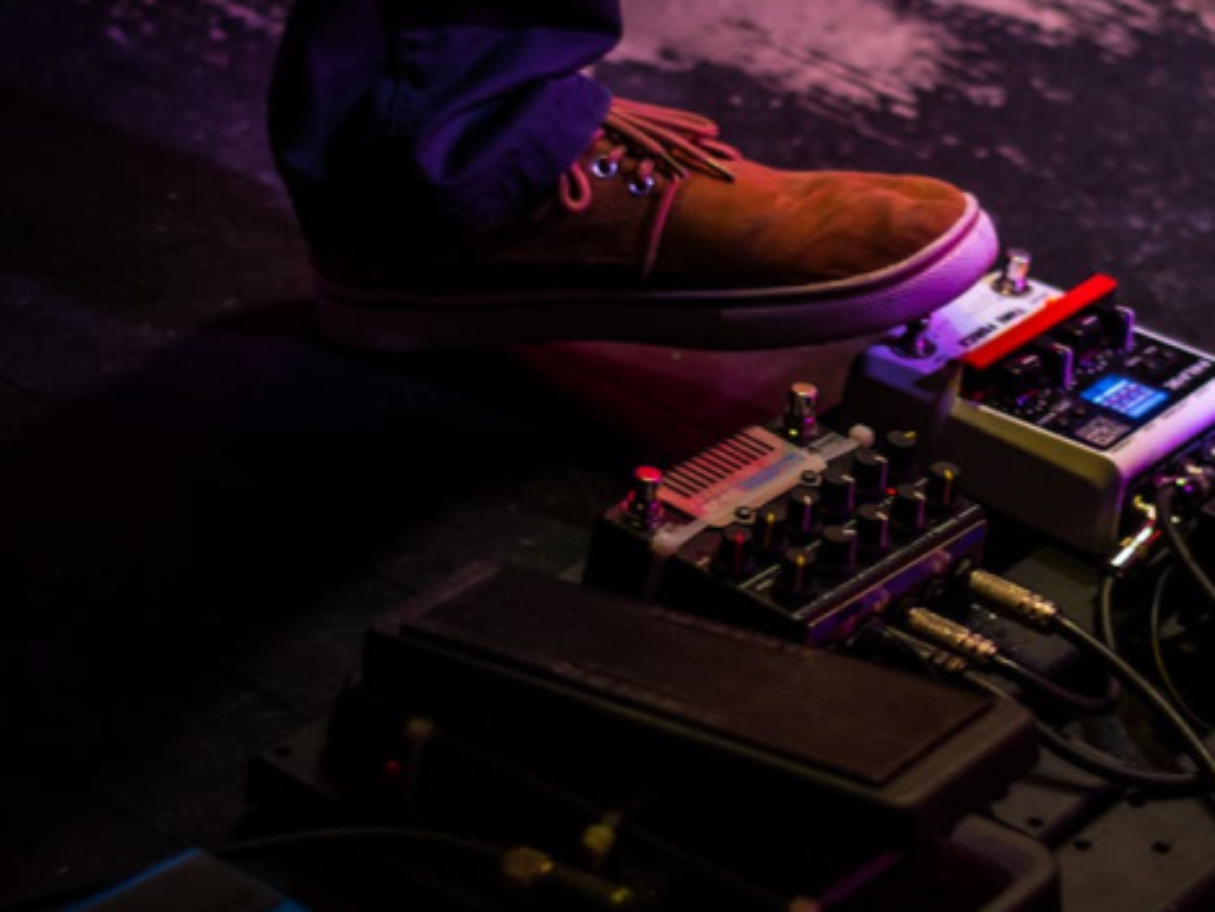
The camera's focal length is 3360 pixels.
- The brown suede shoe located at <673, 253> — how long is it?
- I'd put the brown suede shoe located at <673, 253> at 28 cm.
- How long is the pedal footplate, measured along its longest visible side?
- close to 22 cm
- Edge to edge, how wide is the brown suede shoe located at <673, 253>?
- About 10 cm across.
